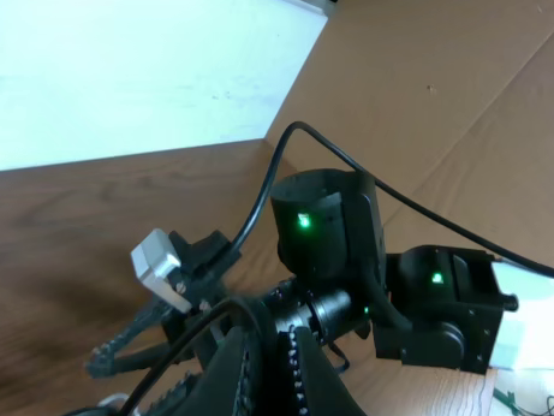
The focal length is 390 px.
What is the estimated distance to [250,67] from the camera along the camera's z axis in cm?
84.7

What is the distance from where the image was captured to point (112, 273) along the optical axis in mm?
539

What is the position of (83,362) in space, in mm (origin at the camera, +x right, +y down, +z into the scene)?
(-220, 176, 436)

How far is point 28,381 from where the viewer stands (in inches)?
15.52

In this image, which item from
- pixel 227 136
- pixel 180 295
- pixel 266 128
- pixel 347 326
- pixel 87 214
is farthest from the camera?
pixel 266 128

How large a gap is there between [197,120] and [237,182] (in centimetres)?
15.8

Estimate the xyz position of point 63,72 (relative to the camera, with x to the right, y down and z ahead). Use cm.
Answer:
(-30.0, -18.9, 54.0)

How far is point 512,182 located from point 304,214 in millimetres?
727

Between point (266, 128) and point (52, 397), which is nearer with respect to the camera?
point (52, 397)

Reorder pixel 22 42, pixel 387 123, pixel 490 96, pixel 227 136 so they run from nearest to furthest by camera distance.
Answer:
pixel 22 42 < pixel 490 96 < pixel 387 123 < pixel 227 136

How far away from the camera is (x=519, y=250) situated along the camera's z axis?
32.14 inches

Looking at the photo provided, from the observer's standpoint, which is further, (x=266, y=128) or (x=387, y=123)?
(x=266, y=128)

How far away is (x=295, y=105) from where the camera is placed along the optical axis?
1.030m

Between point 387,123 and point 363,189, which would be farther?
point 387,123

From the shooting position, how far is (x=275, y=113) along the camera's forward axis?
1.067 m

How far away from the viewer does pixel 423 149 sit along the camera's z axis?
0.876 m

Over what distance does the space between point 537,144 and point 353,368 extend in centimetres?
55.2

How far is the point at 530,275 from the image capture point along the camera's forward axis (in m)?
0.253

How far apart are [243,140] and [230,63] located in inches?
11.03

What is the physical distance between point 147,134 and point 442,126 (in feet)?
2.017

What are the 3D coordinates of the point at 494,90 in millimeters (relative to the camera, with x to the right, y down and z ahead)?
(430, -232, 775)

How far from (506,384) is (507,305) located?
2759mm

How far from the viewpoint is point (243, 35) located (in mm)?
758
